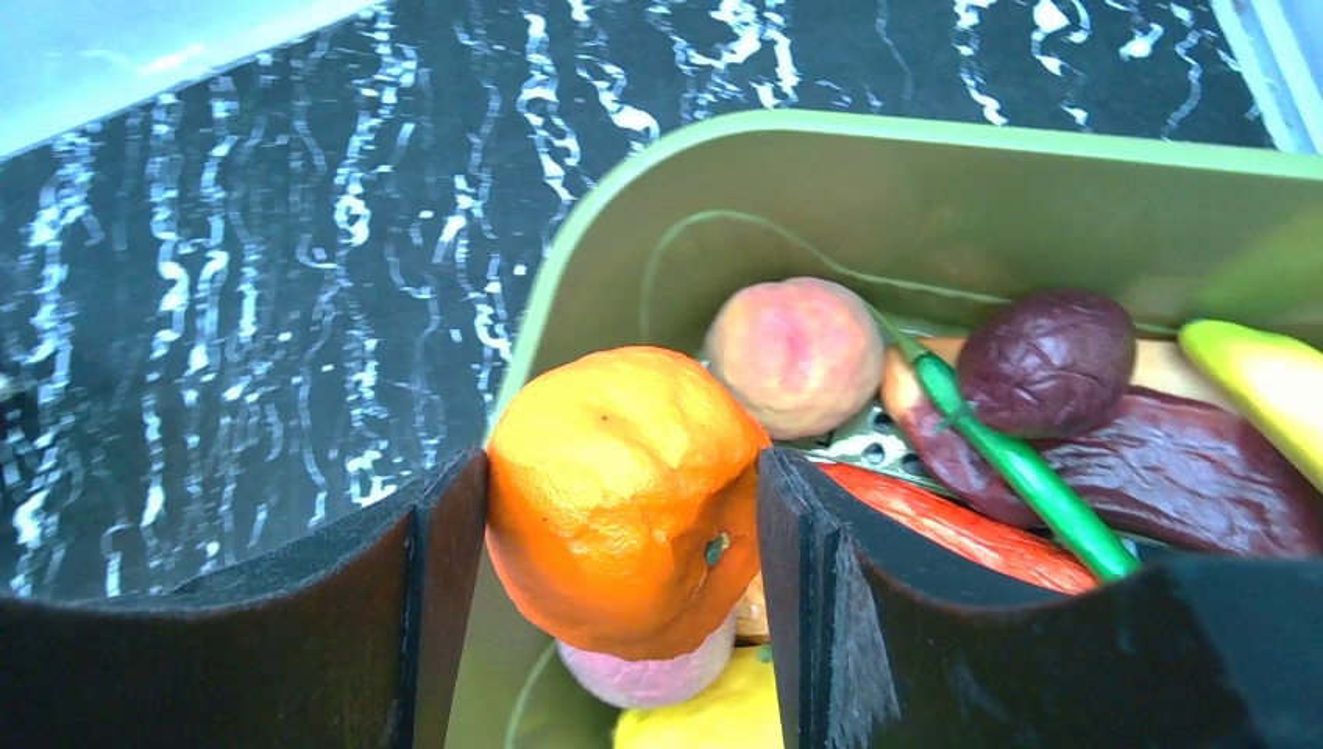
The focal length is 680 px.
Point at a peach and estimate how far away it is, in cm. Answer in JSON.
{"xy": [791, 350], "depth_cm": 28.1}
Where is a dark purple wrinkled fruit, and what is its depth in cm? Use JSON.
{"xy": [1044, 365], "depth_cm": 24.1}
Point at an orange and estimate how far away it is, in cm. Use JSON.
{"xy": [626, 443], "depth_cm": 13.2}
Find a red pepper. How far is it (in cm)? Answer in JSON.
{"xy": [994, 545], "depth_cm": 27.9}
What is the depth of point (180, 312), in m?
0.517
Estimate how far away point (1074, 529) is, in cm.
25.6
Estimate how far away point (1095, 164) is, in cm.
19.2
